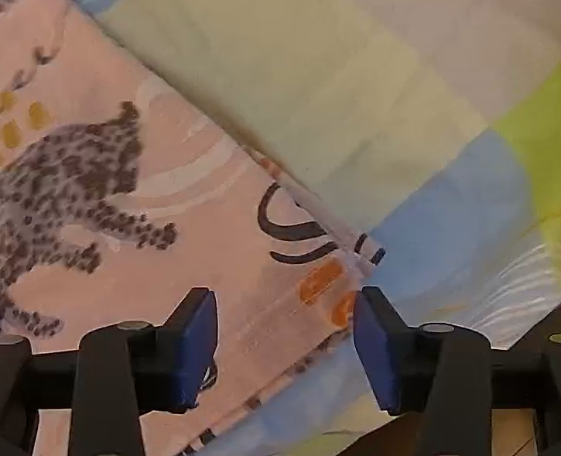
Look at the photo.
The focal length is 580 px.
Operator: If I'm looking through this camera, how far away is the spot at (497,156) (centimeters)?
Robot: 20.7 cm.
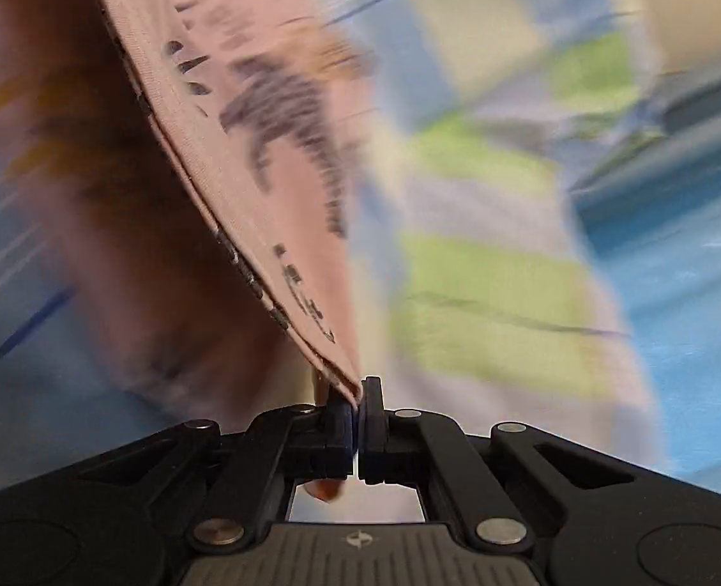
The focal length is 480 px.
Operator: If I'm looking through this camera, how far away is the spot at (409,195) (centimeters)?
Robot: 45.5 cm.
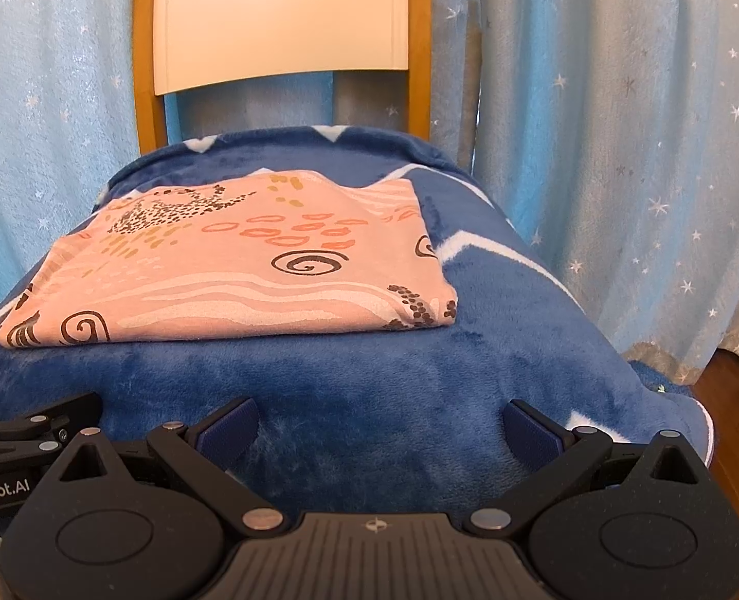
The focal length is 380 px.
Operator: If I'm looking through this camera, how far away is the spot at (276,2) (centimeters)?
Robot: 33.5 cm.
